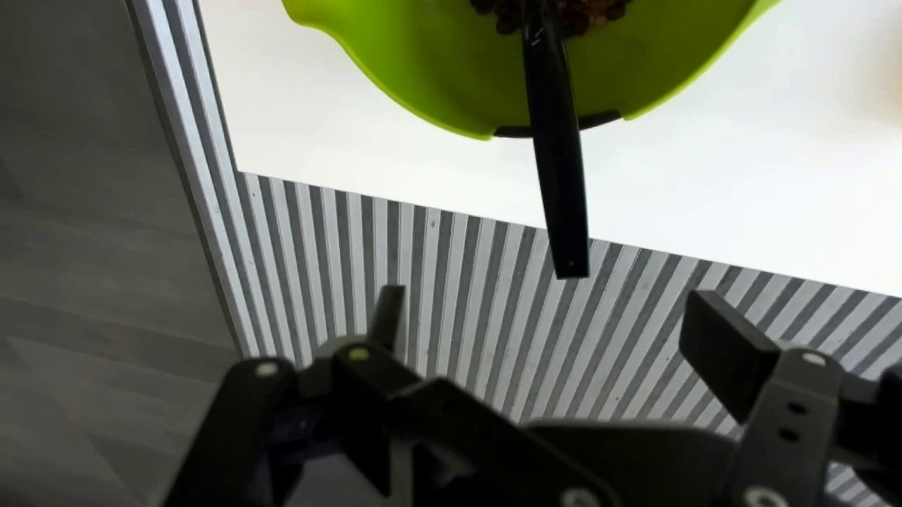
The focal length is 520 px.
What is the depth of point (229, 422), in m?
0.092
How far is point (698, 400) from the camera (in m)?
0.499
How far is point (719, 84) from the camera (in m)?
0.298
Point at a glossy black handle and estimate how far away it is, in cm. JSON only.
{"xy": [550, 90], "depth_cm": 22.3}
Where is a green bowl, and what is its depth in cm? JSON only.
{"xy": [427, 48], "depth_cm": 27.1}
